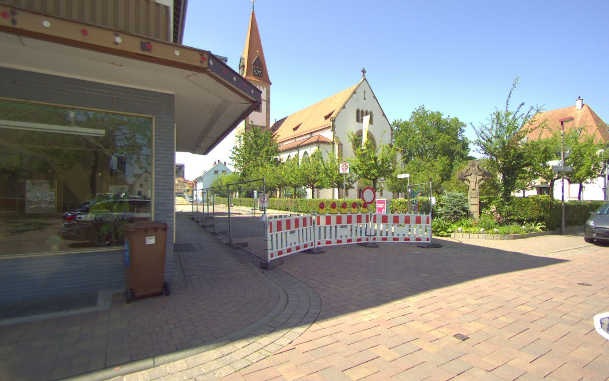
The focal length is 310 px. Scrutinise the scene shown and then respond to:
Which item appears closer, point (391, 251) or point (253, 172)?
point (391, 251)

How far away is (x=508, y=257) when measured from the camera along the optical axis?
26.2 feet

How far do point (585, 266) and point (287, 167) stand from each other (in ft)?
80.2

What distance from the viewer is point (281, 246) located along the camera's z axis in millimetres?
7686

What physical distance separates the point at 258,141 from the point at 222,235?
33.7m

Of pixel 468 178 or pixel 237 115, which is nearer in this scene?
pixel 237 115

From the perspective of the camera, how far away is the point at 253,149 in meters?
44.9

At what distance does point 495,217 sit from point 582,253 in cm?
464

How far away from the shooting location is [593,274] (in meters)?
6.08

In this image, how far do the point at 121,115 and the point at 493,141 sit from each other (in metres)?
13.2

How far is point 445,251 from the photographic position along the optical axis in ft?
29.7

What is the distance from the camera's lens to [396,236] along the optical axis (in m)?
10.4

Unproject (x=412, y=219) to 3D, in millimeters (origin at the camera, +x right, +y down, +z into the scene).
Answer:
(3538, 867, 10490)

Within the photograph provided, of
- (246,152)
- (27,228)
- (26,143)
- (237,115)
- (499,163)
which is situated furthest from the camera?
(246,152)

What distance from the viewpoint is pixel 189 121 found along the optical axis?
7621 mm

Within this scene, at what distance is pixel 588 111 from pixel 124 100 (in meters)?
55.4

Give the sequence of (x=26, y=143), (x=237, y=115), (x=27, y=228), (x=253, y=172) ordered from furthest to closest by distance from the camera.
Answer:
(x=253, y=172) > (x=26, y=143) > (x=27, y=228) > (x=237, y=115)

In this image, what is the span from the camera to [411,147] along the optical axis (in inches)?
2479

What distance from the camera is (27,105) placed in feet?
15.0

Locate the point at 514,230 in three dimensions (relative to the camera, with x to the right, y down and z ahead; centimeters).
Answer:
(796, 140, 1197)

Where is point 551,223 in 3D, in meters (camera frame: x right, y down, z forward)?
(10.49, 1.28, 13.39)

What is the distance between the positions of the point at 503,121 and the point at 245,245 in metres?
11.9

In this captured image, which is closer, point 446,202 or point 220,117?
point 220,117
